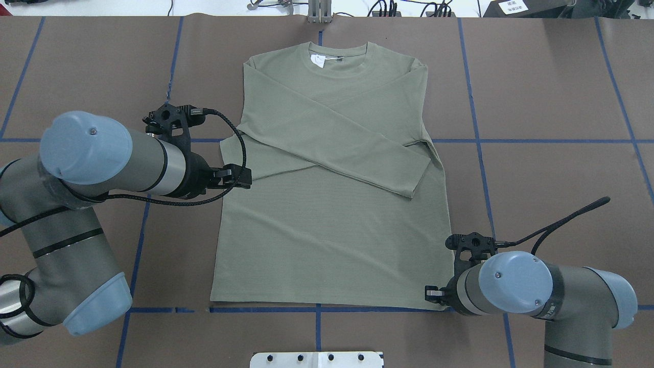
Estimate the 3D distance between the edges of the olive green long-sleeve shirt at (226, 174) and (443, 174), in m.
0.535
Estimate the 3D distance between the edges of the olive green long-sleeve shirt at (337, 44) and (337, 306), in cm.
69.2
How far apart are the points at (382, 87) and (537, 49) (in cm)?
47.3
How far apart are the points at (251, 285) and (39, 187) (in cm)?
46.0
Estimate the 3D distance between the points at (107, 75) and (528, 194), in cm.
112.6
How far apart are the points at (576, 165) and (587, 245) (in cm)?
19.8
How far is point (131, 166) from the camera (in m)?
0.406
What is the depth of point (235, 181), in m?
0.572
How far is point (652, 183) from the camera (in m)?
0.868
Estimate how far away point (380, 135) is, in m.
0.892
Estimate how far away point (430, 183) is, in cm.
85.8
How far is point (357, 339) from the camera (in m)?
0.737
